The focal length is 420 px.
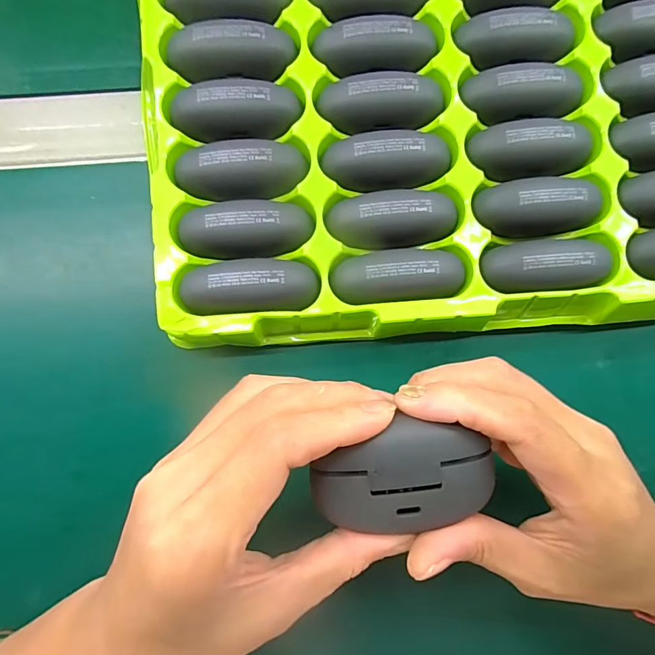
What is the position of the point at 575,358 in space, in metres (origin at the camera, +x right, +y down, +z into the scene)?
(0.141, 0.018, 0.239)

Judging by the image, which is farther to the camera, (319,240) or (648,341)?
(648,341)

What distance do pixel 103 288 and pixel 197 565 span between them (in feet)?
0.545

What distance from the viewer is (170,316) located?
200mm

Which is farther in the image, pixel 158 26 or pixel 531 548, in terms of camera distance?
pixel 158 26

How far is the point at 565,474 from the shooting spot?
141 millimetres

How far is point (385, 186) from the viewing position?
0.221 m

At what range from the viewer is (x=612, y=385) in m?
0.235

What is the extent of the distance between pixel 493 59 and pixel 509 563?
0.243 m

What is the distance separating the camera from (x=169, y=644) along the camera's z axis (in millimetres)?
139

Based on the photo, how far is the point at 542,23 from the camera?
216 mm

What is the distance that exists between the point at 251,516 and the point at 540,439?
0.097m

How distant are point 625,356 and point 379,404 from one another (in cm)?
17.2

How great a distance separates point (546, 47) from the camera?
22.4 centimetres

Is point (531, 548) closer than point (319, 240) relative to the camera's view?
Yes

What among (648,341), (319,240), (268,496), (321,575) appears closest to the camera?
(268,496)

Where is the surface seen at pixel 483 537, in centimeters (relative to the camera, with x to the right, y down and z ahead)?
(5.9, 8.0, 15.9)

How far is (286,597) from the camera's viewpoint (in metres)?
0.147

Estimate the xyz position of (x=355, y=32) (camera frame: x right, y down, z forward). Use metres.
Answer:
(0.014, -0.149, 0.212)

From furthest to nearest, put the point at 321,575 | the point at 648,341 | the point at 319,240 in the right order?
1. the point at 648,341
2. the point at 319,240
3. the point at 321,575

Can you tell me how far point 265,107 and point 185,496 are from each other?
0.181 meters

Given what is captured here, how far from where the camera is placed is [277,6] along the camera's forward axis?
0.220 metres

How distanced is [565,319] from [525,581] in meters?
0.135
